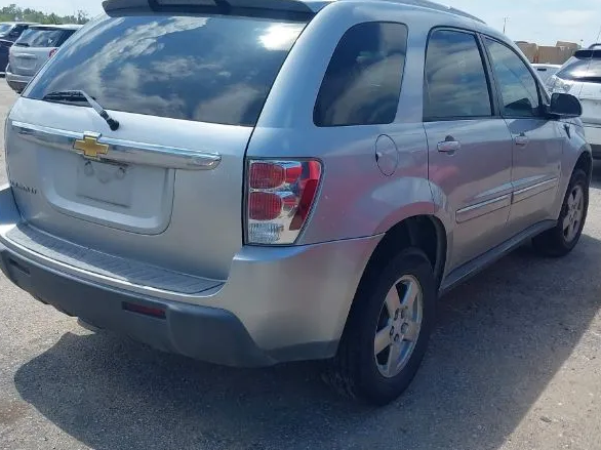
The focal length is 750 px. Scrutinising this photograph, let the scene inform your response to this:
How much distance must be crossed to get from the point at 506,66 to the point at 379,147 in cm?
197

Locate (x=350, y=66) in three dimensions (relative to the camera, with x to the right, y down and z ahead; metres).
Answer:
(0.21, -0.69, 3.20)

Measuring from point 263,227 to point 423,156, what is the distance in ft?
3.42

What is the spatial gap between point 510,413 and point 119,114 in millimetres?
2267

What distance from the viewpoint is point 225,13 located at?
129 inches

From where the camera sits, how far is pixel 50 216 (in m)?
3.43

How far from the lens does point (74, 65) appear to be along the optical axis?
11.7 ft

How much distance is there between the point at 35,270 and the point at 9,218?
477 mm

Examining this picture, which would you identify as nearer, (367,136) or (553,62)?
(367,136)

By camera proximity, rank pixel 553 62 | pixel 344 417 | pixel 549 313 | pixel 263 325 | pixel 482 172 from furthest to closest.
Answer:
1. pixel 553 62
2. pixel 549 313
3. pixel 482 172
4. pixel 344 417
5. pixel 263 325

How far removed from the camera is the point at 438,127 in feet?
12.1

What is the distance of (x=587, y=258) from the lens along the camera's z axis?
618 centimetres

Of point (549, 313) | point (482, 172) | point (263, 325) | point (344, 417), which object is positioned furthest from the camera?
point (549, 313)

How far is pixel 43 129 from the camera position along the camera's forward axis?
3.35 metres

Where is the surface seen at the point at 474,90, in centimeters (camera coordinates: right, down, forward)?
(99, -76, 423)

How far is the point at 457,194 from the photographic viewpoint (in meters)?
3.86

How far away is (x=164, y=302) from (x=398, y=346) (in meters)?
1.26

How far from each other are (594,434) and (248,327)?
173 cm

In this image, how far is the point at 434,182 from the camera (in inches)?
141

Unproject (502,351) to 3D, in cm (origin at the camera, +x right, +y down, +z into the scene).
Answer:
(114, 71, 430)

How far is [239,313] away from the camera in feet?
9.31

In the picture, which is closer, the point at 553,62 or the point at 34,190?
the point at 34,190

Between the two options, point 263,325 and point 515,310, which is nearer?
point 263,325
